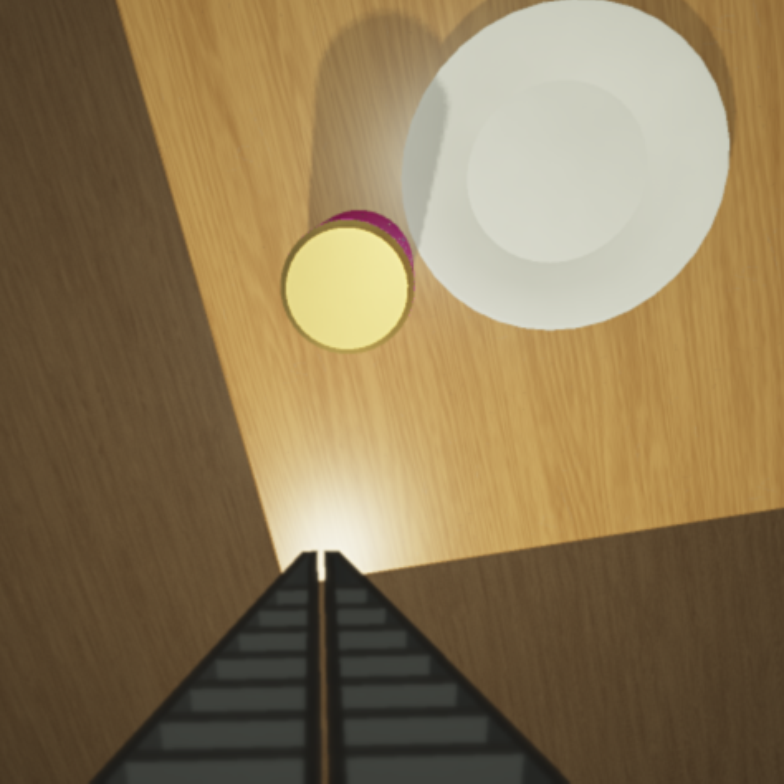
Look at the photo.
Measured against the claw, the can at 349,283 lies right.
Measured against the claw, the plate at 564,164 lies right.
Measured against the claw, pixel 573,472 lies right.
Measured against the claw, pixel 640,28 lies right.
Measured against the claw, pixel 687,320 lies right.
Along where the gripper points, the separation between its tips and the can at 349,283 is 27.0 centimeters.
